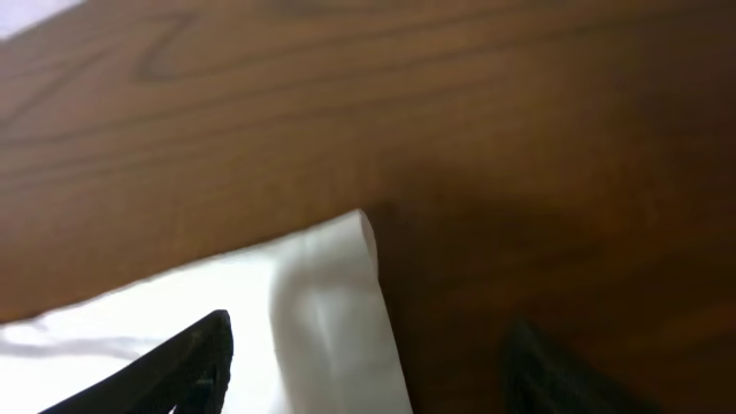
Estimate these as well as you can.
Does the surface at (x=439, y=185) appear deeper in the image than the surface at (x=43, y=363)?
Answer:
No.
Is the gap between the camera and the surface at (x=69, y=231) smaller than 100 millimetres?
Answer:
No.
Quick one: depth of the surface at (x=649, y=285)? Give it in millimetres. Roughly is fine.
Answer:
90 millimetres.
